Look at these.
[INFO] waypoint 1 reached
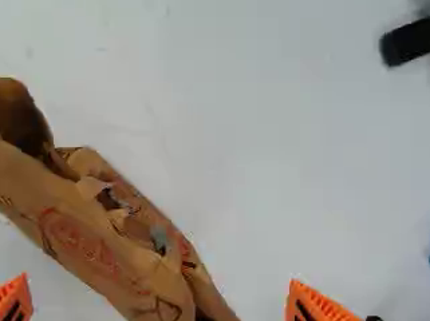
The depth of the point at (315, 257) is 72.0 centimetres.
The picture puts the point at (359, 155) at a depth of 75.8 centimetres.
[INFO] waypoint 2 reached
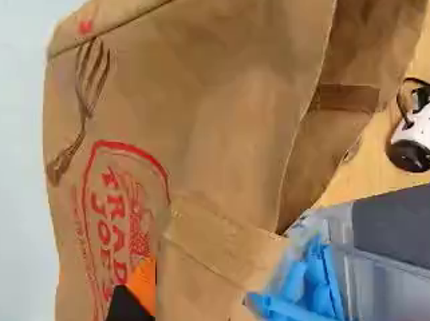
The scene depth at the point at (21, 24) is 106.2 centimetres.
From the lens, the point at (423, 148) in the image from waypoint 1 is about 81.2 centimetres away.
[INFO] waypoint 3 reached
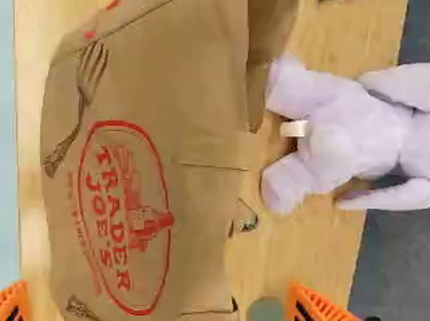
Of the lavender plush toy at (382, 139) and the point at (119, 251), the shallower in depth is the point at (119, 251).
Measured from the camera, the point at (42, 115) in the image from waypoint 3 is 37.9 centimetres away.
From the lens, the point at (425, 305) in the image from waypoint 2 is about 115.2 centimetres away.
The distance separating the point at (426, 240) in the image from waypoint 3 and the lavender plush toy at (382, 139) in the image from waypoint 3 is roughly 22.3 centimetres.
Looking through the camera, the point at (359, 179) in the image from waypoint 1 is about 75.7 centimetres away.
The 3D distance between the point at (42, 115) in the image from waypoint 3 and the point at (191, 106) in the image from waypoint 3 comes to 26.2 centimetres.
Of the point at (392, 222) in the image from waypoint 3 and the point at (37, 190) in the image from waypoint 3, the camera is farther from the point at (392, 222) in the image from waypoint 3.
